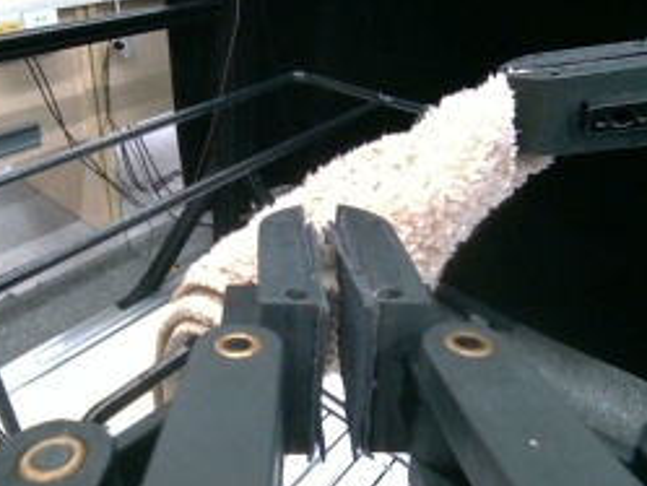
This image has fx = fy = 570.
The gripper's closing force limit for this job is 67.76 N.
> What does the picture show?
A dark robot gripper is in front of a fluffy, pale beige cloth that is stretched up towards another dark device at the right.
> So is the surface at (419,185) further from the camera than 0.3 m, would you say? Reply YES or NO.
NO
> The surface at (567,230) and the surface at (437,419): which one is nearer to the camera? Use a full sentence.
Checking the surface at (567,230) against the surface at (437,419), the one with less depth is the surface at (437,419).
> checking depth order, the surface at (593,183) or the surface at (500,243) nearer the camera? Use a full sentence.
Out of the surface at (593,183) and the surface at (500,243), closest to the camera is the surface at (593,183).
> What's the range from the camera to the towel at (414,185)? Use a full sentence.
Seen from the camera, the towel at (414,185) lies at a depth of 0.150 m.
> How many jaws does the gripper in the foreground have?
The gripper in the foreground has two jaws.
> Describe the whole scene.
A dark two-jawed gripper fills the foreground, with a fluffy, pale beige cloth just beyond it. The cloth reaches up to another dark device at the right. Behind are black bars, a black backdrop and, on the left, some loose cables hanging near a beige surface.
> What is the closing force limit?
The closing force limit is 67.76 N.
